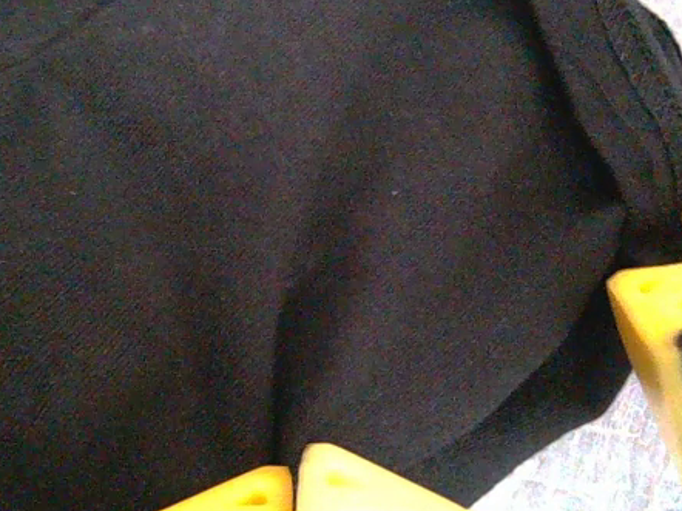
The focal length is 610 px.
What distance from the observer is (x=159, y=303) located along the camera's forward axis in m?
0.10

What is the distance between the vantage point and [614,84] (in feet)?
0.44

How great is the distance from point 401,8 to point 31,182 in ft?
0.26

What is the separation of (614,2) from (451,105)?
40 mm

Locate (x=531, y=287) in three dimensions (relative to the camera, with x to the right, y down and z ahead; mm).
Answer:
(39, 7, 128)

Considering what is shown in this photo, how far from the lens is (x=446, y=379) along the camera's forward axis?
11.6 centimetres

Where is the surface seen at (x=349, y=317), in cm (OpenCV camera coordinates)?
(0.1, 1.1, 10.9)

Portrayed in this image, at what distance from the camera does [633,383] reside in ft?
0.49

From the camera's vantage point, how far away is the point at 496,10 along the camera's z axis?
13.4cm

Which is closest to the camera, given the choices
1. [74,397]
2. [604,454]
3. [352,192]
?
[74,397]

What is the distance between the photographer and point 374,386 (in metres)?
0.11

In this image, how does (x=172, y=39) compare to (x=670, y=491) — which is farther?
(x=670, y=491)

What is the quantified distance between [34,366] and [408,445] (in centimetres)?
6.5

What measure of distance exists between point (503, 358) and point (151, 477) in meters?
0.07

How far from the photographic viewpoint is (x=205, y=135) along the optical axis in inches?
4.03

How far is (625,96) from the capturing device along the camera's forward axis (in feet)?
0.44

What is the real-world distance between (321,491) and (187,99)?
0.07 metres

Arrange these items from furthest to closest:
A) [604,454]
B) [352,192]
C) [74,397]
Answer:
[604,454], [352,192], [74,397]

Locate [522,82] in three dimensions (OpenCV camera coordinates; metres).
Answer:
(0.039, -0.037, 0.134)

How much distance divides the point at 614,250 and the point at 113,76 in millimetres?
108

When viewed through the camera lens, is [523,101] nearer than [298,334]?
No

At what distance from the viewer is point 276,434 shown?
0.10m

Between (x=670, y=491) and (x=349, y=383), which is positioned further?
(x=670, y=491)
